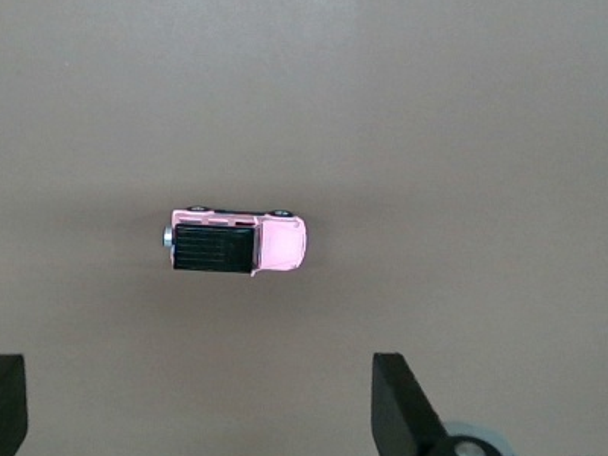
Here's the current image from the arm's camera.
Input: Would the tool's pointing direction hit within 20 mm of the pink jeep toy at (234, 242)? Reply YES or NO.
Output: NO.
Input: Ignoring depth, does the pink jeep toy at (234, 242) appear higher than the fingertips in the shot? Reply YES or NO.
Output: YES.
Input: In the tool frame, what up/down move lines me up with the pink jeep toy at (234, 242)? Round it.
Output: 6 cm down.
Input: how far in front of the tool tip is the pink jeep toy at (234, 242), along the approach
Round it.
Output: Approx. 36 cm.
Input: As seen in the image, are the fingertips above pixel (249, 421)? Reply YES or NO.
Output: YES.
